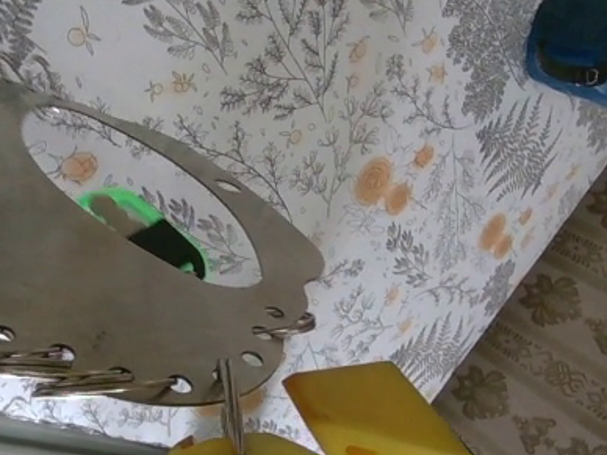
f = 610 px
Operator: What is the distance between the camera and the point at (246, 249)?
1: 65.8cm
2: 41.3cm
3: 167.0cm
4: 104.8cm
Robot: 2
Operator: How far away from the viewer does the point at (482, 133) sit?
1: 27.1cm
2: 54.1cm
3: 215.9cm
4: 108.1cm
Robot: 2
Operator: Tell me the distance from the viewpoint to the point at (401, 282).
1: 56.6cm
2: 101.4cm
Robot: 1
Operator: Find the depth of the point at (326, 268).
1: 100.2cm
2: 48.2cm
3: 23.2cm
4: 208.4cm
Robot: 2
Operator: Checking: how far is the point at (488, 377) from my camera right now?
1: 42.9cm
2: 76.3cm
Robot: 2
Operator: Looking at this photo, what's the depth of the point at (71, 46)?
1: 14.3cm
2: 27.5cm
3: 52.6cm
Robot: 2
